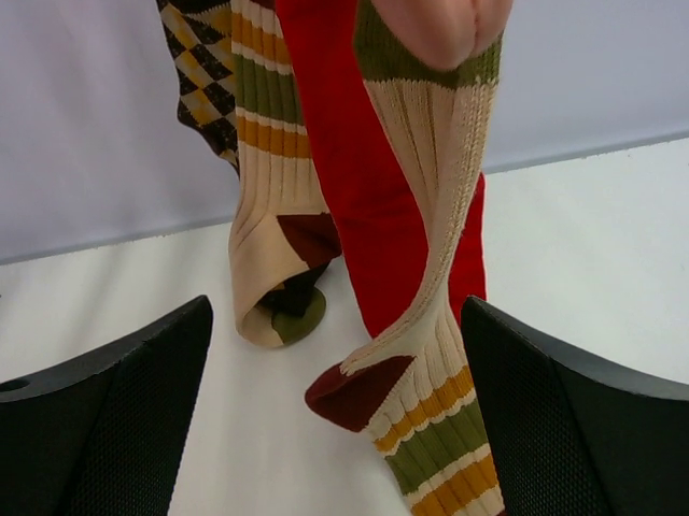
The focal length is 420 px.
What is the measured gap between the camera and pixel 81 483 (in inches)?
2.97

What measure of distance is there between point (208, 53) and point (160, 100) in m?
0.128

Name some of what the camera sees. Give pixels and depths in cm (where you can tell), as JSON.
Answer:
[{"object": "salmon peg", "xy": [441, 26]}, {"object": "plain red sock", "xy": [345, 161]}, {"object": "brown-and-tan diamond-patterned sock", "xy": [199, 75], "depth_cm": 29.5}]

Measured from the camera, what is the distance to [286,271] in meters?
0.285

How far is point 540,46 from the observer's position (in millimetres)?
397

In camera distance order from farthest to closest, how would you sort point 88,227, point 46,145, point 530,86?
point 88,227 > point 530,86 > point 46,145

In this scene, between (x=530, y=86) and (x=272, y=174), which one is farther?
(x=530, y=86)

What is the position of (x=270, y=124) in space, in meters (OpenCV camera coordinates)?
(-0.046, -0.085, 0.262)

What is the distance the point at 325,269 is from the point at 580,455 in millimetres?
306

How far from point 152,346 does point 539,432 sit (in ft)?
0.304

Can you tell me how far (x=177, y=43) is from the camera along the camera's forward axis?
285mm

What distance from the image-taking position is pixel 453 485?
22.8cm

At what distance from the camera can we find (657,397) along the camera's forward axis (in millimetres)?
64

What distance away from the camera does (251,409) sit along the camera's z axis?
11.39 inches

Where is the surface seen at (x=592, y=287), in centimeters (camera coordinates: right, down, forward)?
(19.3, 2.1, 32.8)

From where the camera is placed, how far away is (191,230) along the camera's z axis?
440 mm

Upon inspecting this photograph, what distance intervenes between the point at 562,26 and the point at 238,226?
1.143 ft

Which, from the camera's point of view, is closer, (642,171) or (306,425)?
(306,425)
